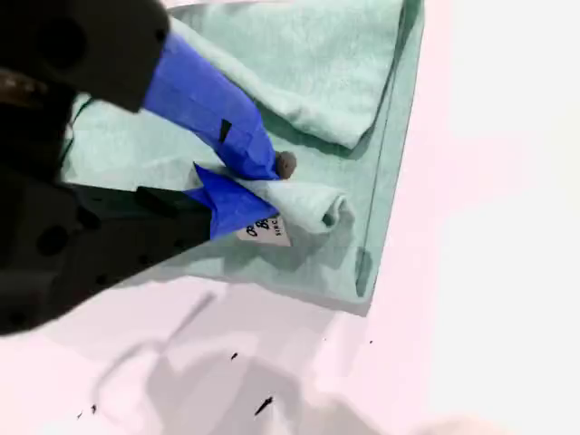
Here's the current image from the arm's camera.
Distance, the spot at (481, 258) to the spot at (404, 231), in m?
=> 0.023 metres
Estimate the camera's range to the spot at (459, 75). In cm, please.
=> 12.4 centimetres
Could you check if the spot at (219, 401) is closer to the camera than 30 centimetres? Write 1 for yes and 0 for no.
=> 1
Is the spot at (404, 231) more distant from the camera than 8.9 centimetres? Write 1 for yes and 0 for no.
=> 1
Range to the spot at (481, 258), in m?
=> 0.110 metres
